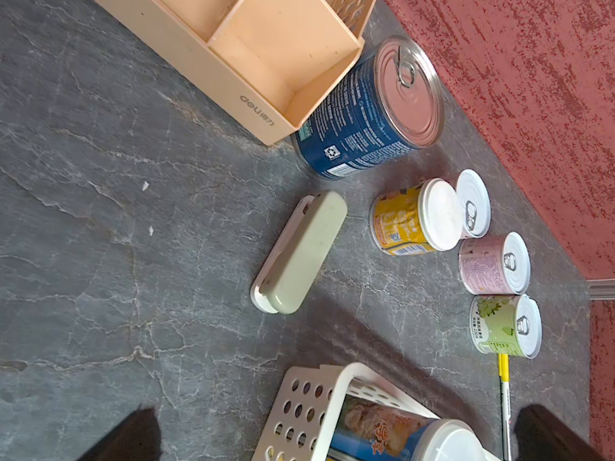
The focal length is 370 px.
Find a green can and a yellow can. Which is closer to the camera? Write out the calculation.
Green can: pixel (504, 317), depth ≈ 46.8 cm
Yellow can: pixel (416, 216), depth ≈ 35.2 cm
Compare the depths: 35.2 < 46.8
Closer: yellow can
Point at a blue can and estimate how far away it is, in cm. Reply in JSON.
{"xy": [376, 119], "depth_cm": 27.4}
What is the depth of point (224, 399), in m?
0.268
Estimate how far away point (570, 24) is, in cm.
46.4
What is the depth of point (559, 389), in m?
0.655
